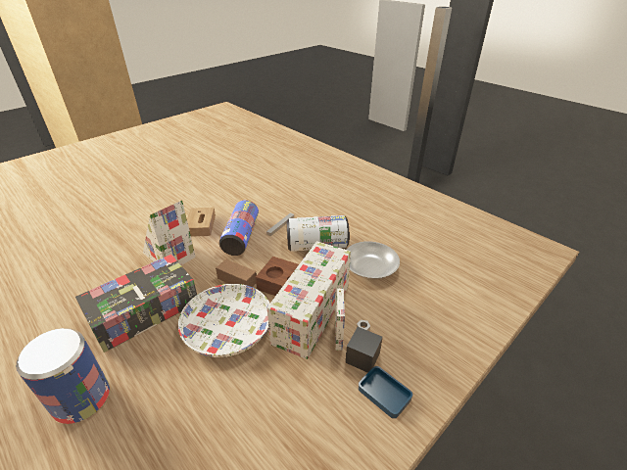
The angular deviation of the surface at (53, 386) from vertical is 0°.
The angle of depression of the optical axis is 37°.
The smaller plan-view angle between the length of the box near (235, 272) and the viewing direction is 61°.
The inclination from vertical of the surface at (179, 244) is 0°.
